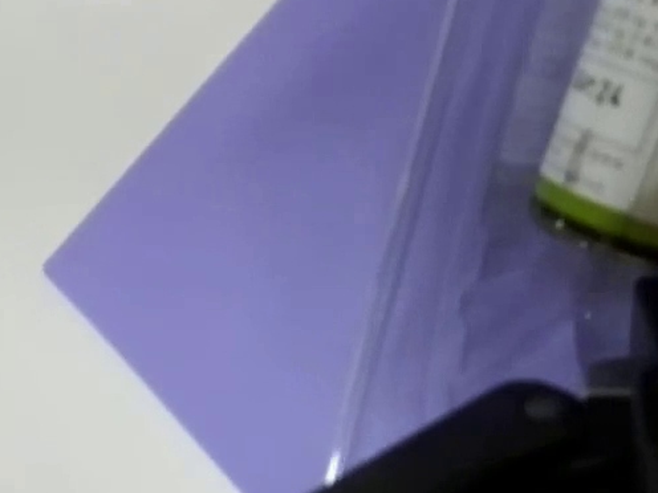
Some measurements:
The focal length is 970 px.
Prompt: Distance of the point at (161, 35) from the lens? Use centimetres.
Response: 20.0 centimetres

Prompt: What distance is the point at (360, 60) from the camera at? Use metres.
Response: 0.185 metres

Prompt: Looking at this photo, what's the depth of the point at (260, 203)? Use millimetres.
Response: 198 millimetres

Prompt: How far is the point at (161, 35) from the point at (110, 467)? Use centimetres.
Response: 9.3 centimetres

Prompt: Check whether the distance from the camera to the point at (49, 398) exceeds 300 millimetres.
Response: no

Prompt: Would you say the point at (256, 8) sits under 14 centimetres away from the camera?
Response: no

